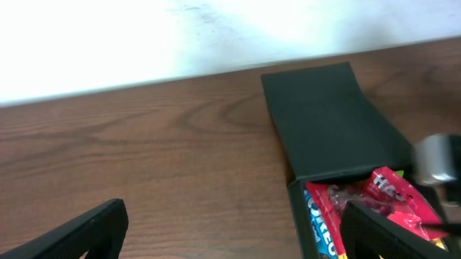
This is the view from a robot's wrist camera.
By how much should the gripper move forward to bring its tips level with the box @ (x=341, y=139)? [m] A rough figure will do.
0.28
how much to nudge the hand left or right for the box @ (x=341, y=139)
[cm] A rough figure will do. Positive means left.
-19
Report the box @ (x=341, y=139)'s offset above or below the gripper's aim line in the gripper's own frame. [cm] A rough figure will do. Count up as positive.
-12
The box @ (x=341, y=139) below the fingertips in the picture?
no
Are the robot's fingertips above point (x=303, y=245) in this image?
yes
